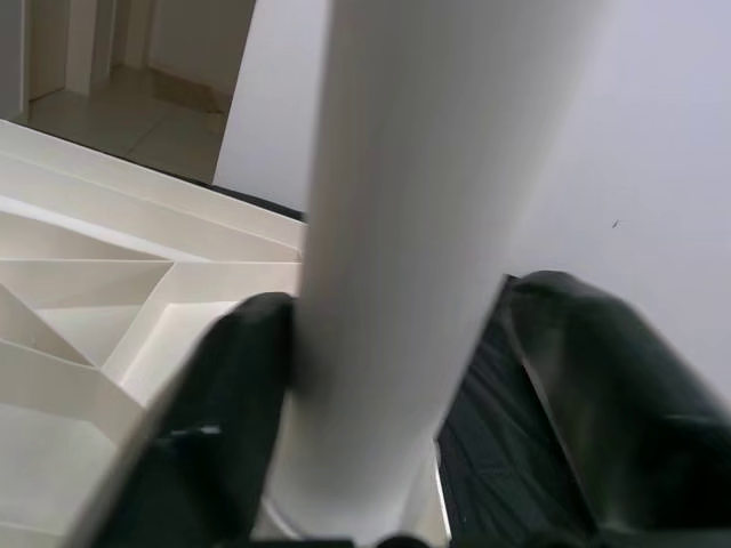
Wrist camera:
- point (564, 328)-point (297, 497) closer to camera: Point (564, 328).
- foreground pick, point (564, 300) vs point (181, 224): Point (564, 300).
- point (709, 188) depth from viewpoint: 48.2 cm.
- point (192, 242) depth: 30.0 cm.
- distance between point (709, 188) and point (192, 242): 51.2 cm.
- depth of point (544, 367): 8.1 cm.
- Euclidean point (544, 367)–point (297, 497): 5.9 cm.
